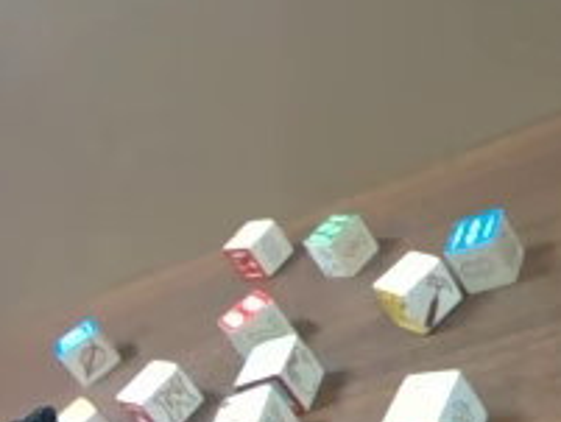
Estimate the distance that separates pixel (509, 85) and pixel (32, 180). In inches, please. Approximately 15.6 inches.
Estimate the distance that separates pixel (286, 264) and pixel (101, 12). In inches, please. Approximately 8.9 inches.
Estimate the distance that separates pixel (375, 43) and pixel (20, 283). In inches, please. Approximately 15.7 inches.
